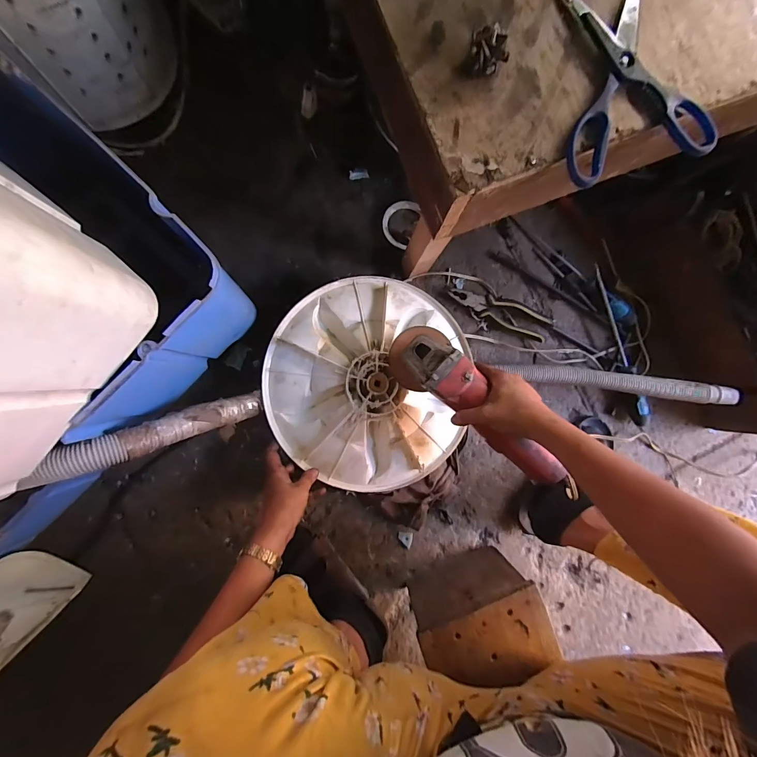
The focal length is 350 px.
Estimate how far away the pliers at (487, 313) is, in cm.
63.5
